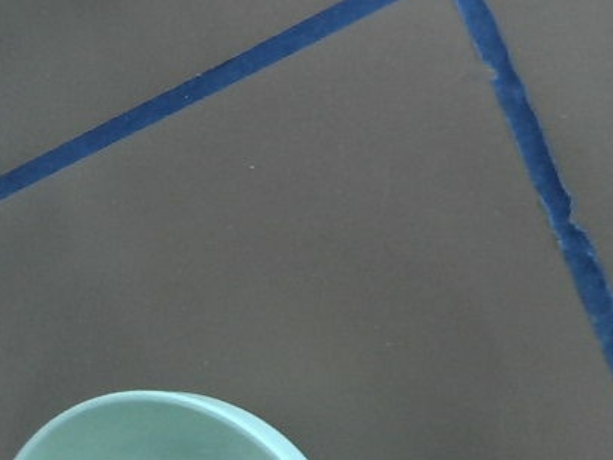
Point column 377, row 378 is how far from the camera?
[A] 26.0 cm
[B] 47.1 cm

[A]

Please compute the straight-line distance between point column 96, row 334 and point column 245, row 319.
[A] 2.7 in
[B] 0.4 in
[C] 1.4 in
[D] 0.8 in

[A]

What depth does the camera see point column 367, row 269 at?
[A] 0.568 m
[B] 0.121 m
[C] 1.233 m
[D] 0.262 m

[D]

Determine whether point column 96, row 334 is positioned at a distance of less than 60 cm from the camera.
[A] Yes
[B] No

[A]

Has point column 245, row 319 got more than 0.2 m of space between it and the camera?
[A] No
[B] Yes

[B]

